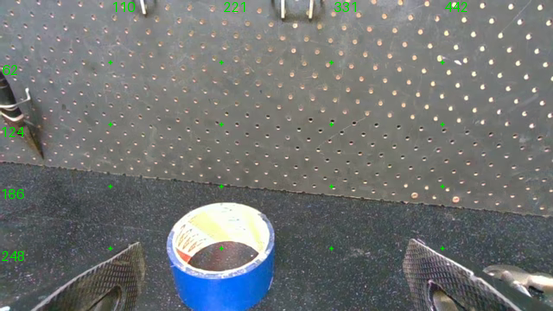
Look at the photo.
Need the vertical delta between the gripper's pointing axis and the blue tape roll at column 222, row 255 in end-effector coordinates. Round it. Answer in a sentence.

In the gripper's frame, the blue tape roll at column 222, row 255 sits relative to its pointing line, up or down, at 0.14 m down.

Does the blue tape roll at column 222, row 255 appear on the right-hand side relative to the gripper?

no

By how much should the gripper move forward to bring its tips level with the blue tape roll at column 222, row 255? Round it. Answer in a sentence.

Depth-wise, along the approach, the blue tape roll at column 222, row 255 lies in front of the fingers by 0.13 m.

